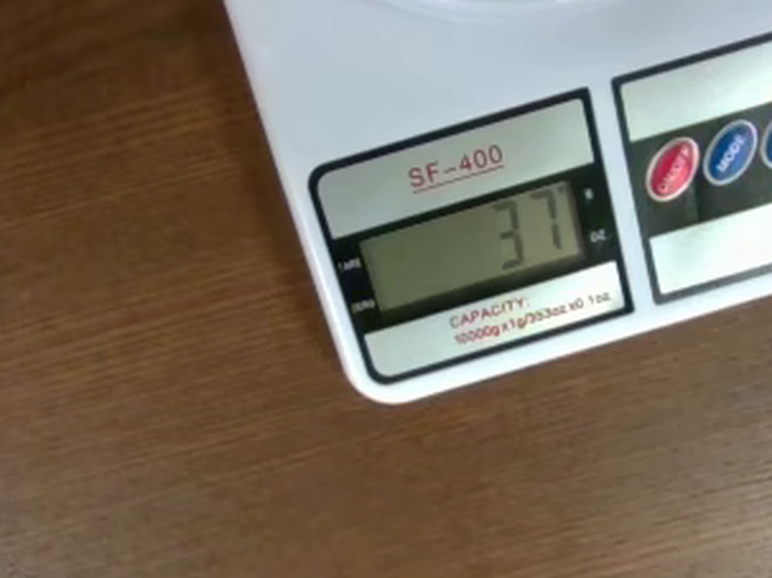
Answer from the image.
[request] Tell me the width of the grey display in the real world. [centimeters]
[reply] 1.7 centimeters
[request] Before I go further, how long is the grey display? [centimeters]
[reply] 5.2 centimeters
